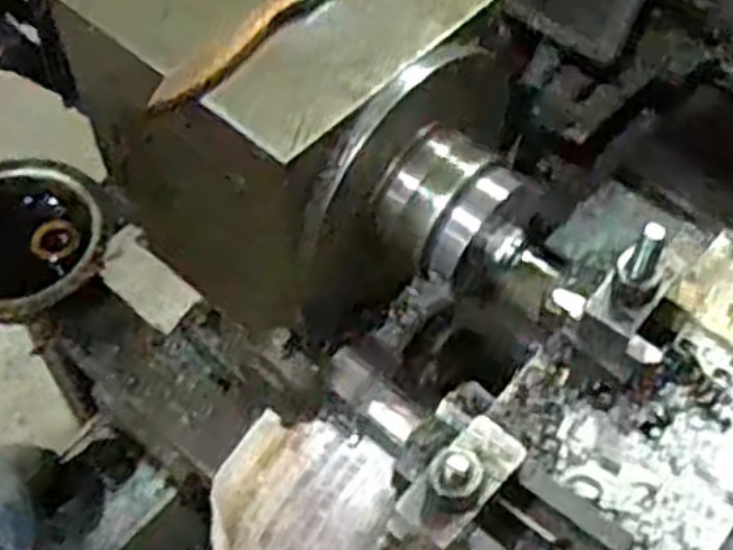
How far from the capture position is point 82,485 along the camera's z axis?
67.7cm

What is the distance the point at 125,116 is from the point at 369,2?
15.4 centimetres

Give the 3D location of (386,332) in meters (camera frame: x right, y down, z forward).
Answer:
(0.013, 0.034, 0.593)

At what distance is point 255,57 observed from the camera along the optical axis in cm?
43.9

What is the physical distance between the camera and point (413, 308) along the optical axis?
23.55 inches

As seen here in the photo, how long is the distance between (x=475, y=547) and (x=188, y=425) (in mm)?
318

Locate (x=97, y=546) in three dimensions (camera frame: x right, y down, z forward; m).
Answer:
(-0.185, 0.185, 0.685)

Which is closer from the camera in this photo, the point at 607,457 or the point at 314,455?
the point at 607,457

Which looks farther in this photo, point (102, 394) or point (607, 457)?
point (102, 394)

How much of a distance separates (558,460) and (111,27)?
29.8 centimetres

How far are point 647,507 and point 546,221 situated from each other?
38.6 cm

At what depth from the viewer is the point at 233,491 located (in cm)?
65.2

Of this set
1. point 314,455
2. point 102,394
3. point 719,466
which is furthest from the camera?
point 102,394

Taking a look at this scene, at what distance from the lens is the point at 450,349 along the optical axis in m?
0.708

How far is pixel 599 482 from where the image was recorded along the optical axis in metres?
0.432

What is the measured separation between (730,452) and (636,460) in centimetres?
4.3

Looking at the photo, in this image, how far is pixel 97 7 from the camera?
0.476 m

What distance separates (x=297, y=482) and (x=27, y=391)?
3.300 feet

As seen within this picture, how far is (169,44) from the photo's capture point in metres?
0.484

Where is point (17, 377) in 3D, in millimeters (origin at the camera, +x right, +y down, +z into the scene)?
(-536, 156, 1513)

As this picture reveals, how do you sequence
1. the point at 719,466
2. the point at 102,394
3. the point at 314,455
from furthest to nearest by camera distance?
the point at 102,394
the point at 314,455
the point at 719,466

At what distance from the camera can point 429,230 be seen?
0.460 m

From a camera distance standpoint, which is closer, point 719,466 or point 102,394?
point 719,466
